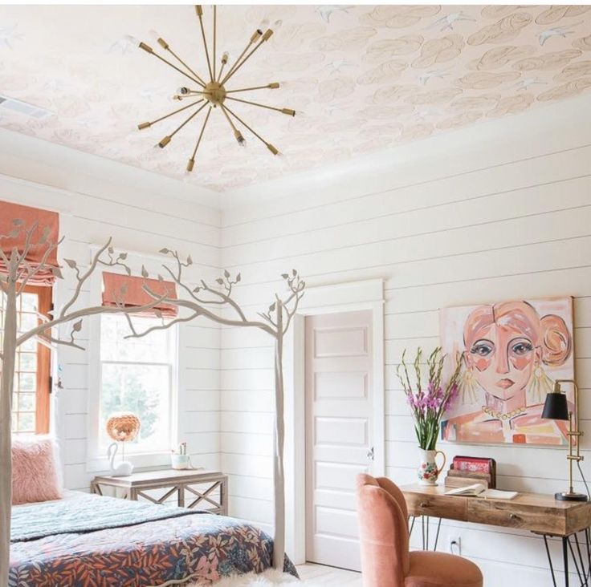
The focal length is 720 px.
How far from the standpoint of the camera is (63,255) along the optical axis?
517cm

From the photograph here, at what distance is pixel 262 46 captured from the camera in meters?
3.60

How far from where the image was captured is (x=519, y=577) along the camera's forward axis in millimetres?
4375

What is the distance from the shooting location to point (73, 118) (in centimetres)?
461

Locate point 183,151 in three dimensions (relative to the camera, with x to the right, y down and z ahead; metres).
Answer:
(-0.81, -1.04, 5.22)

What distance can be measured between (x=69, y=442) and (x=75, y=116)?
7.36 feet

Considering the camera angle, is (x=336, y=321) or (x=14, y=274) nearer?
(x=14, y=274)

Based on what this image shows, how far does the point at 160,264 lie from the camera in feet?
19.2

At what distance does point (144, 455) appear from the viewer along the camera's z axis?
18.4 ft

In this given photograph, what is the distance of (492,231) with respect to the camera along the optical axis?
187 inches

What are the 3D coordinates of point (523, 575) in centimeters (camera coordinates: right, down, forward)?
(138, 171, 436)

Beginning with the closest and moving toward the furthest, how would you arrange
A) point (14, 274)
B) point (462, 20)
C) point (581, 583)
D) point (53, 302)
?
point (14, 274)
point (462, 20)
point (581, 583)
point (53, 302)

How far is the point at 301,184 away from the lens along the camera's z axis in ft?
19.3

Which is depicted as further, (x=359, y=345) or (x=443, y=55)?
(x=359, y=345)

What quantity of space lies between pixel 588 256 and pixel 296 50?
2.12 m

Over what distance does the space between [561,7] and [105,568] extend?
3.14m

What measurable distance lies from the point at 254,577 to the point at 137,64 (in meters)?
2.66

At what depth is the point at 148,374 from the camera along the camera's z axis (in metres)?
5.82

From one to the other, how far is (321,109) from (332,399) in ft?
7.59

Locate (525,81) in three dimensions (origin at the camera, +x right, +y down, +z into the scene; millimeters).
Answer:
(1309, -1209, 4090)

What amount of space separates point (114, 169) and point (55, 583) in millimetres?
3494

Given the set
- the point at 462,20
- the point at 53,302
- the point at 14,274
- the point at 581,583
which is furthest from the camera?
the point at 53,302

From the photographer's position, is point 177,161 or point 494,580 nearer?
point 494,580
